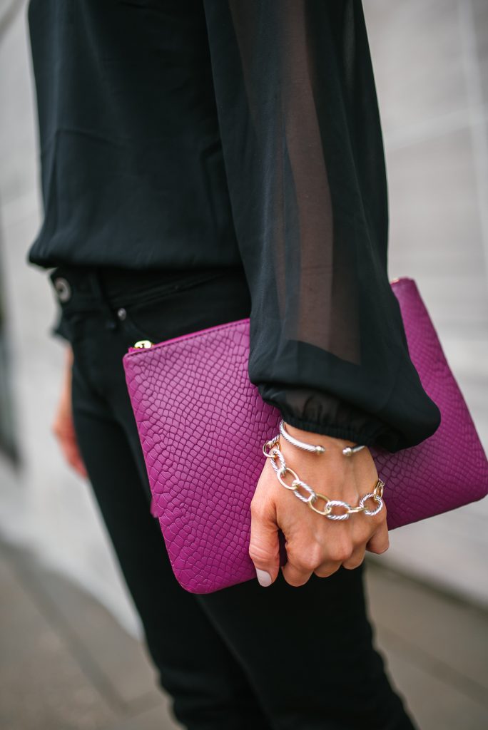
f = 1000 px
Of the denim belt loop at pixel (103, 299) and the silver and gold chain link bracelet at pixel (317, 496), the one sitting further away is the denim belt loop.
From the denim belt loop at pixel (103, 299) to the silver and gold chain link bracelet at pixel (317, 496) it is 10.0 inches.
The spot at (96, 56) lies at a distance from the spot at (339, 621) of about 19.4 inches.
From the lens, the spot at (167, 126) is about 30.6 inches away.
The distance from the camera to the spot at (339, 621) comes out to 31.7 inches.
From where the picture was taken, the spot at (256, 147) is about 27.7 inches away.
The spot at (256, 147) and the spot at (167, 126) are 4.2 inches apart.
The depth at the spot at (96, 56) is 31.1 inches.
